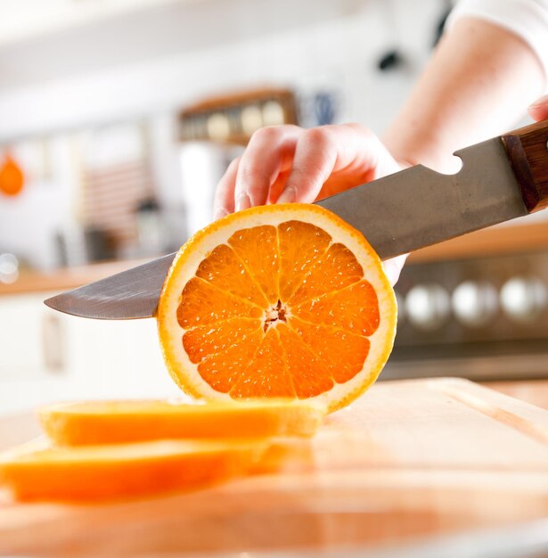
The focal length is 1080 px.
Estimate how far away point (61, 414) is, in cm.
31.3
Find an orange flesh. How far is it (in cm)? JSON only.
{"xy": [279, 313], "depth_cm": 35.3}
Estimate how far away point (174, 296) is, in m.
0.35
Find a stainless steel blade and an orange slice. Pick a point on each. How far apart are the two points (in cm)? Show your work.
Stainless steel blade: at (433, 201), depth: about 37.6 cm
Orange slice: at (175, 422), depth: about 30.7 cm
Difference across the image: about 10.7 cm
Depth difference = 37.6 - 30.7 = 6.9 cm
Distance = sqrt(difference across the image^2 + depth difference^2) = sqrt(10.7^2 + 6.9^2) = 12.7 cm
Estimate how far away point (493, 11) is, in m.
0.46
